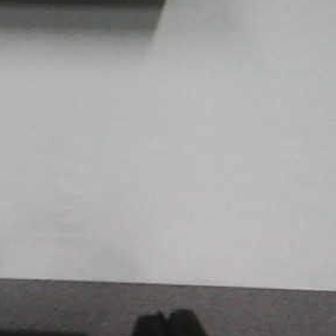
- range to the spot at x=103, y=59: 0.533 m
- the spot at x=198, y=297 ↔ the spot at x=103, y=147 distance: 0.177 m
- 3D dist the spot at x=103, y=59 to the spot at x=145, y=283: 0.231 m
- the spot at x=54, y=323 camera distance: 0.531 m
